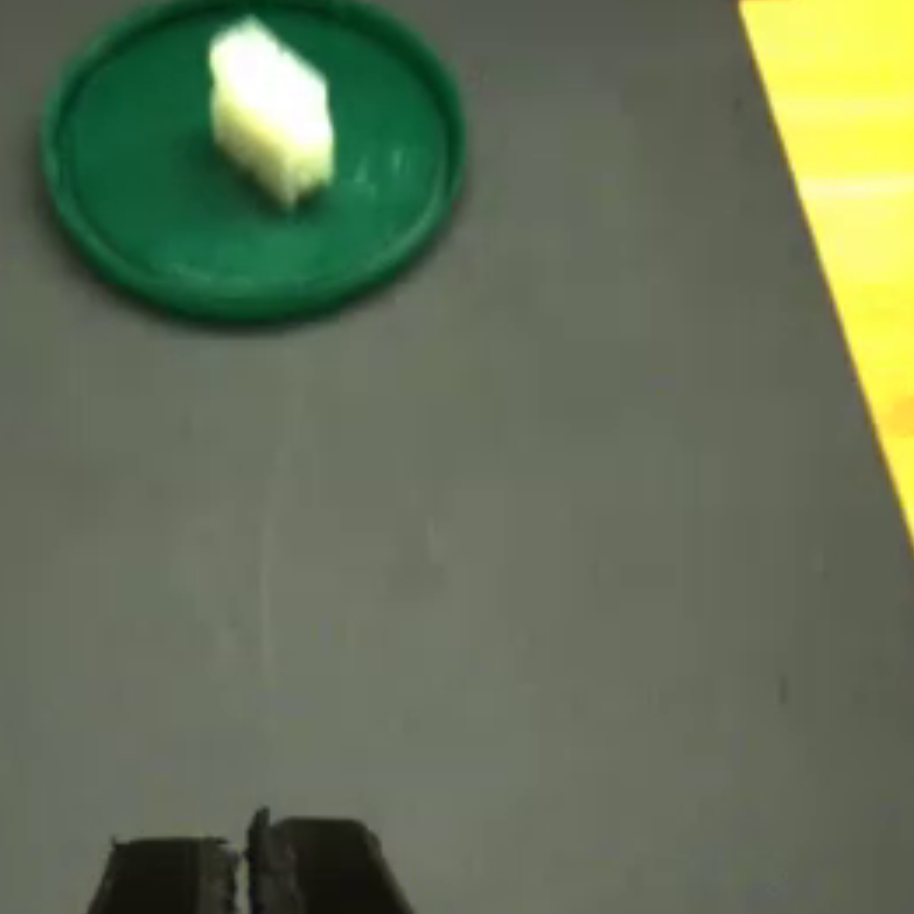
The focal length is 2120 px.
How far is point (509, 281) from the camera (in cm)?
39.6
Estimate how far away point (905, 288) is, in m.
0.393
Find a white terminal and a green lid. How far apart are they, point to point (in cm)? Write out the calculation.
White terminal: pixel (271, 96), depth ≈ 39.5 cm
Green lid: pixel (162, 211), depth ≈ 40.8 cm
Offset in the image plane ≈ 2.8 cm
Depth offset = 40.8 − 39.5 = 1.3 cm
Total distance = √(offset in the image plane² + depth offset²) = √(2.8² + 1.3²) = 3.1 cm
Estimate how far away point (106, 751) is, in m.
0.352
